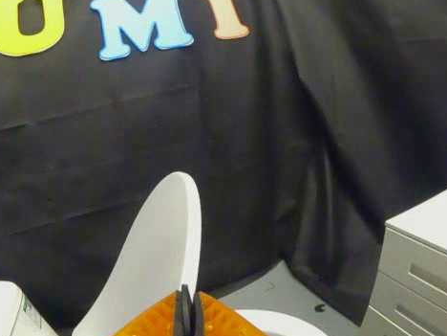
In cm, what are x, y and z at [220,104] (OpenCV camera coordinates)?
(-1.0, -28.5, 119.4)

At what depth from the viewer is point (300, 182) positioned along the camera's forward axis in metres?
1.32

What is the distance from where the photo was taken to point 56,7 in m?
0.88

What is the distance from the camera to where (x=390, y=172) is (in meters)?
1.03

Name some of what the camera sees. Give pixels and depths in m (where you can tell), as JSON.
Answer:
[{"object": "toilet lid", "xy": [156, 256]}, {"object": "floor", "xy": [281, 285], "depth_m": 1.152}]

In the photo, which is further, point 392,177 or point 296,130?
point 296,130

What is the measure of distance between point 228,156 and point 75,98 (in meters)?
0.62

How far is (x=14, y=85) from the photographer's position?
0.83 meters

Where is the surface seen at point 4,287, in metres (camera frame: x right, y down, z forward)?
(-0.336, 0.219, 0.369)

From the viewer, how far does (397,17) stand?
86.3cm

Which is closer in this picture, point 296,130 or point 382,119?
point 382,119

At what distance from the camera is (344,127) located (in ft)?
3.63

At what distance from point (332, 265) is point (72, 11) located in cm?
148.7

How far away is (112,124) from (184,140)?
10.66 inches

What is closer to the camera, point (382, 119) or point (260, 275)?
point (382, 119)

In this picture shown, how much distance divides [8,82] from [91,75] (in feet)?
0.97

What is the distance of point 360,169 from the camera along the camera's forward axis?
1.08 meters

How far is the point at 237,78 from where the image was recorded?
121.6 centimetres
